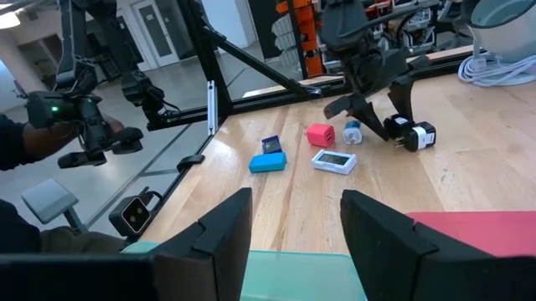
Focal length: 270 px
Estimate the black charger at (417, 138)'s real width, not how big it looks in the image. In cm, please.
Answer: 3 centimetres.
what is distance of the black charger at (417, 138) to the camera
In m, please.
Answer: 0.39 metres.
